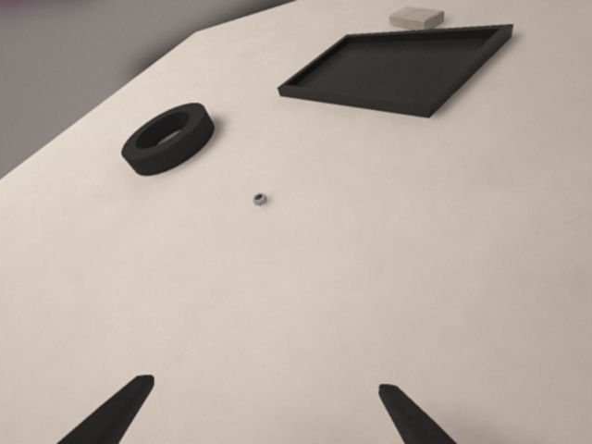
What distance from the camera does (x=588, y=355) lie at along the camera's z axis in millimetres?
123

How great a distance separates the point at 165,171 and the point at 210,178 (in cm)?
7.5

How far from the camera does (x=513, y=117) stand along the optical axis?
22.0 cm

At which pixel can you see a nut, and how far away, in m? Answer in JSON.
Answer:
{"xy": [259, 199], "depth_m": 0.242}

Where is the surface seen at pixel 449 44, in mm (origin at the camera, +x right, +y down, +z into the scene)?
(145, -172, 309)

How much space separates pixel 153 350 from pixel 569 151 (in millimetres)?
270

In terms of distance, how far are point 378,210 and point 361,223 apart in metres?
0.015

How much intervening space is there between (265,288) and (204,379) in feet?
0.194

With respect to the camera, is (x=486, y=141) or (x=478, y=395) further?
(x=486, y=141)

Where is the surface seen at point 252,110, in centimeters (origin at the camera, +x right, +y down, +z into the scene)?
(-5.7, -13.5, 36.1)

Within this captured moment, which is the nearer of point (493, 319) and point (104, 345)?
point (493, 319)

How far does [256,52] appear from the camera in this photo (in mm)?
512

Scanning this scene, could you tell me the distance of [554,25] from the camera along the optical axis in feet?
0.918

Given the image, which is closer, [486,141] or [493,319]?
[493,319]

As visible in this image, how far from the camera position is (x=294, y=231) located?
20.8cm

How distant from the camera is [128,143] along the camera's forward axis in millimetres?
354

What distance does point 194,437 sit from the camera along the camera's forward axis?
138 mm

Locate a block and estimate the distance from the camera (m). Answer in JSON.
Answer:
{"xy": [416, 18], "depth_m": 0.354}

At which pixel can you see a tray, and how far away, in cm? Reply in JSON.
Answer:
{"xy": [397, 68], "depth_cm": 30.9}

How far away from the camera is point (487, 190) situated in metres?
0.186
